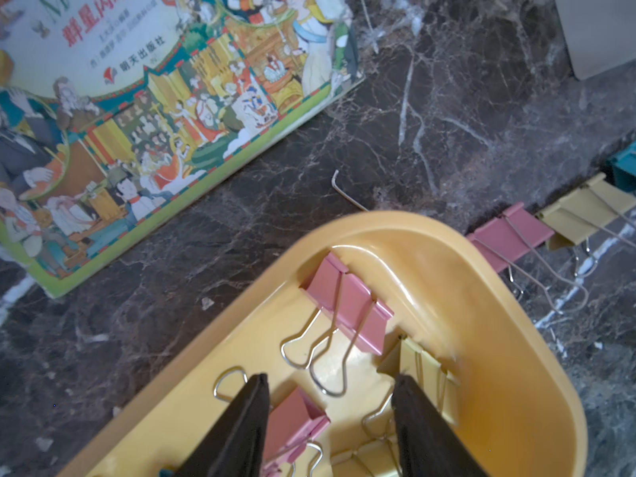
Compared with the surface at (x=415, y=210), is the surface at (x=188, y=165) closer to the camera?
Yes
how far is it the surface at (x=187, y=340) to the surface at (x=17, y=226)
8.9 cm
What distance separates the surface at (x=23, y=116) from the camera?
12.2 cm
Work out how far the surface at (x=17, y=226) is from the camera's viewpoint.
12.7 cm
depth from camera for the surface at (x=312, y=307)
14.8 cm
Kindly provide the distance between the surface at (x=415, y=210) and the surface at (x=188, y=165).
12.2 cm
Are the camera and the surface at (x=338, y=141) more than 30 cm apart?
No
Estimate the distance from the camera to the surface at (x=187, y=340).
14.6 cm
